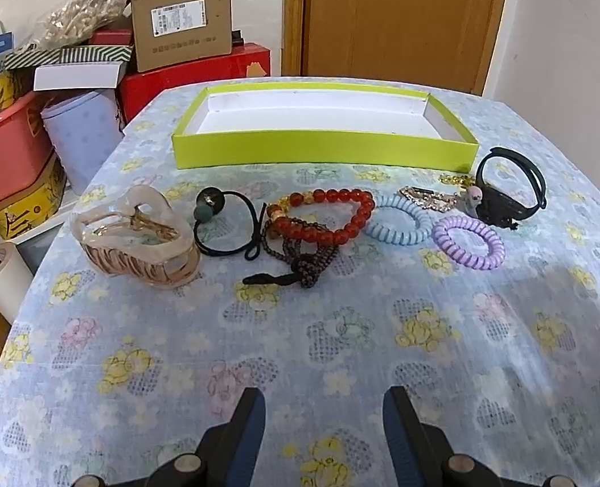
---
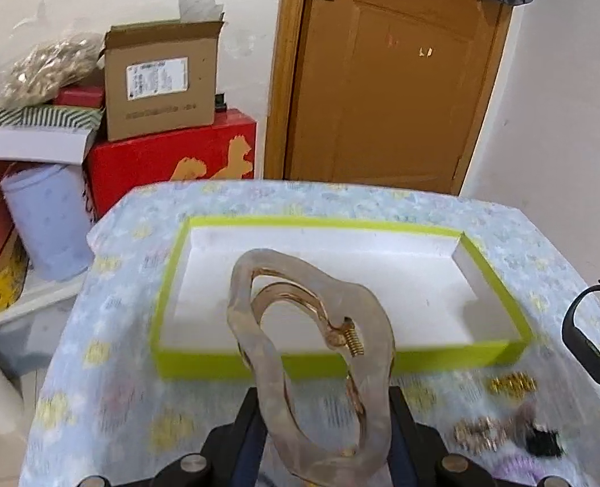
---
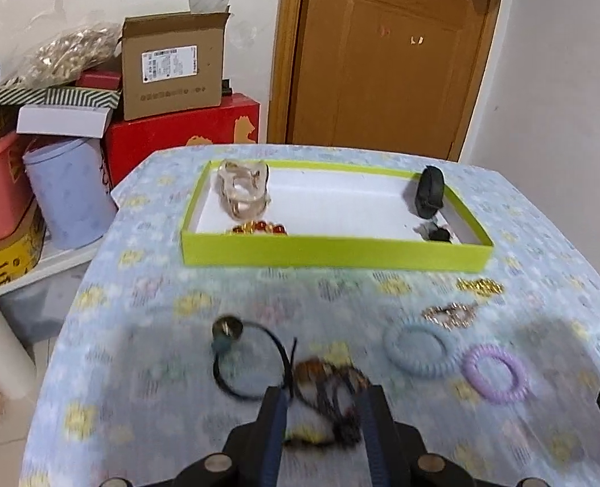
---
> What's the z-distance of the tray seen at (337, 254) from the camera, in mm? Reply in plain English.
It's 283mm away.
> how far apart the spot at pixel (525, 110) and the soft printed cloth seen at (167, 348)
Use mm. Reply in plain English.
I get 1552mm.
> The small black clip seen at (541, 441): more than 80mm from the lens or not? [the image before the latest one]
yes
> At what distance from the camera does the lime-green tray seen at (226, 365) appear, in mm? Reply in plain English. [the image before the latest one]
The camera is 203mm from the lime-green tray seen at (226, 365).
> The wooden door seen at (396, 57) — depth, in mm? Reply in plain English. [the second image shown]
It's roughly 972mm from the lens.
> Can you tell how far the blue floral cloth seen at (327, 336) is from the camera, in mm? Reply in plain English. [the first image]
Around 172mm.
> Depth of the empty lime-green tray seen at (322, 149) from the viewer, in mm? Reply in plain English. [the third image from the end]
I'd estimate 297mm.
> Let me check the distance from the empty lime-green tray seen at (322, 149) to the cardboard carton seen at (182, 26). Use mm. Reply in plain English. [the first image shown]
Estimated: 693mm.
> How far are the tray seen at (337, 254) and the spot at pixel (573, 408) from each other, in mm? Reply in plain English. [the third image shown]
That's roughly 231mm.
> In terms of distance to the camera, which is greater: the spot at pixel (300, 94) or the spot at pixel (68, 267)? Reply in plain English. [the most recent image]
It would be the spot at pixel (300, 94).
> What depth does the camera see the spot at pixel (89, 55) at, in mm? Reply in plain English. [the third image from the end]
That's 602mm.
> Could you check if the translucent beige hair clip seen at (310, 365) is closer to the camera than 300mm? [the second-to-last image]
yes
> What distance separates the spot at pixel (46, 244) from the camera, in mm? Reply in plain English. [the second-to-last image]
It's 595mm away.
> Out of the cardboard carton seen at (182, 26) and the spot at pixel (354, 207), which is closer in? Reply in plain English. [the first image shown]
It's the spot at pixel (354, 207).
